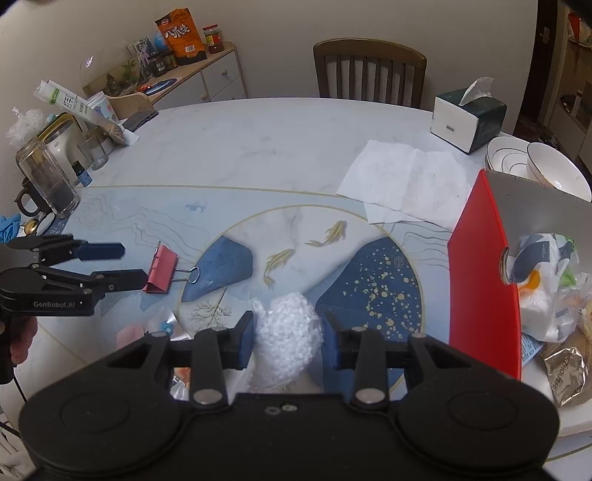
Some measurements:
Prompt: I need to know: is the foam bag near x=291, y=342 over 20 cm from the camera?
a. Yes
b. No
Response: b

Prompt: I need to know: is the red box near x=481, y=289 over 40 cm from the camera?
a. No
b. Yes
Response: a

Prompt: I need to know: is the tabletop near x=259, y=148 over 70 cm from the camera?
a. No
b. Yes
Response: a

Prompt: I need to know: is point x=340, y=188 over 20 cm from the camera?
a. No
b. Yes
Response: b

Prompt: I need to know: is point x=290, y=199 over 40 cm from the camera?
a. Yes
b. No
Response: b

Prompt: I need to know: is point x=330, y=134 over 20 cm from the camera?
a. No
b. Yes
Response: b

